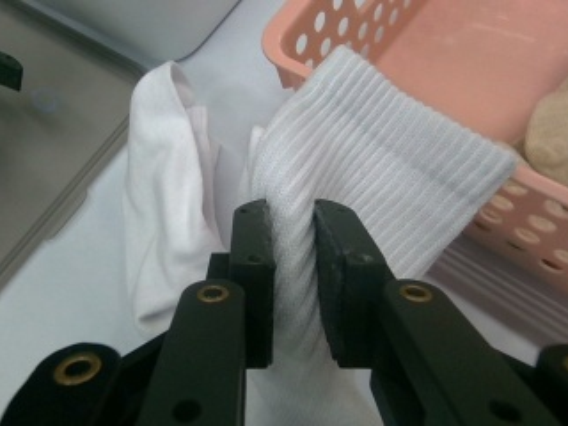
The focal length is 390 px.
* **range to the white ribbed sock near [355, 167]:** 12.5 cm
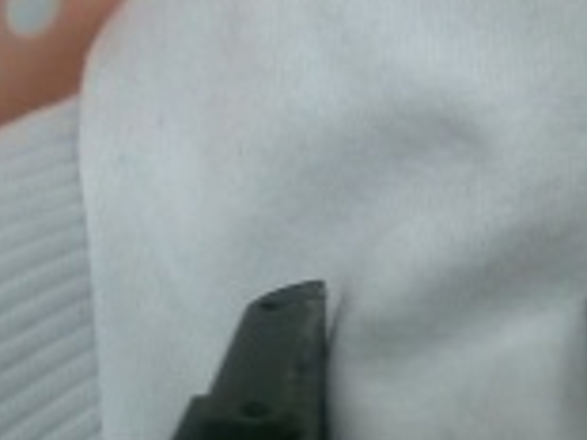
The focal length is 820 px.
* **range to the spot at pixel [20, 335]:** 9.7 cm
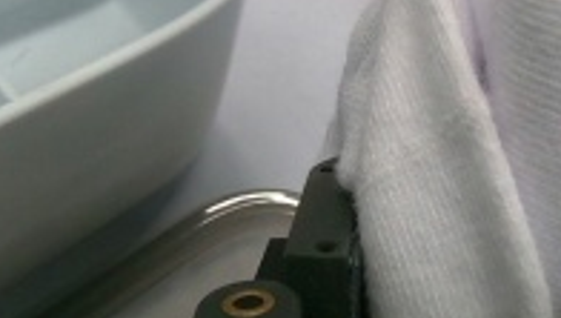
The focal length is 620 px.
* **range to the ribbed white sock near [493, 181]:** 7.3 cm
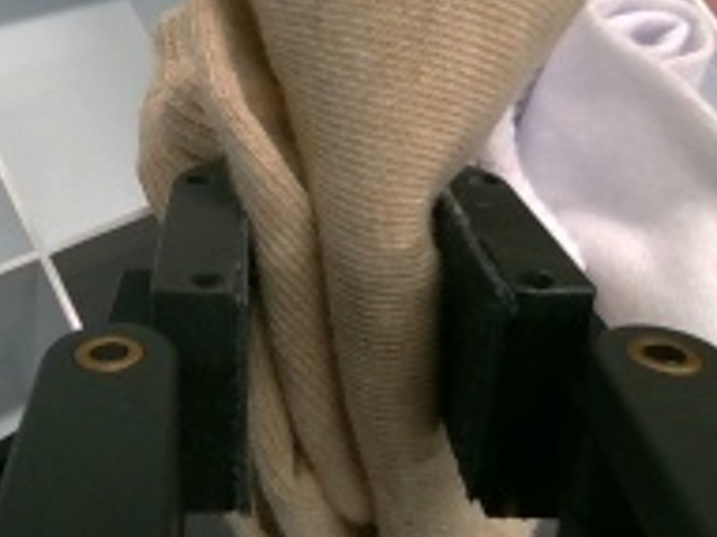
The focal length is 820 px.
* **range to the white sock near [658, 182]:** 13.5 cm
